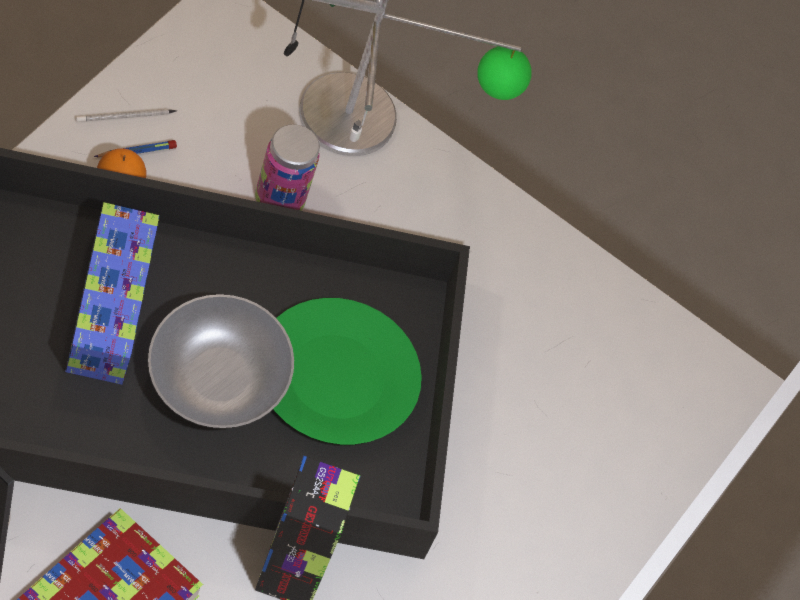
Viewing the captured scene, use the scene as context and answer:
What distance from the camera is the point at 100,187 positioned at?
2.769 meters

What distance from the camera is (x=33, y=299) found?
2.726 meters

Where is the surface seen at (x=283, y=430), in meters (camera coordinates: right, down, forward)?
(-0.140, 0.156, 2.704)

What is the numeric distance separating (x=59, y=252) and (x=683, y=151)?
151.2 cm

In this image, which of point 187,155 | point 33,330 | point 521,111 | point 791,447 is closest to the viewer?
point 33,330

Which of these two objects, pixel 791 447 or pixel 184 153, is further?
pixel 791 447

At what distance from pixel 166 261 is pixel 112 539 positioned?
15.76 inches

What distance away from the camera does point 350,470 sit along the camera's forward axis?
2.695m

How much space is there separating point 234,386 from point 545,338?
41.5 centimetres

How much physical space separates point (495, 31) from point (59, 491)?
1.663m

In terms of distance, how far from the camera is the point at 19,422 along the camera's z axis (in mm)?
2637

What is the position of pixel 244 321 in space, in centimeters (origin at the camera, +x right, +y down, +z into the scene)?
(-18.8, 2.6, 272.1)

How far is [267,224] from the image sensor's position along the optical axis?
2797mm

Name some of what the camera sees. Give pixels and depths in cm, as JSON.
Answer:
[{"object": "bowl", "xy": [221, 361], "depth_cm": 271.3}]

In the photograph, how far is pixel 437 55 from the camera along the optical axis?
155.57 inches

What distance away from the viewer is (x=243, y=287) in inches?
110.07

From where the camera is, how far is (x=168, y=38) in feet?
9.755

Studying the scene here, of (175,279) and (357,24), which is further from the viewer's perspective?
(357,24)
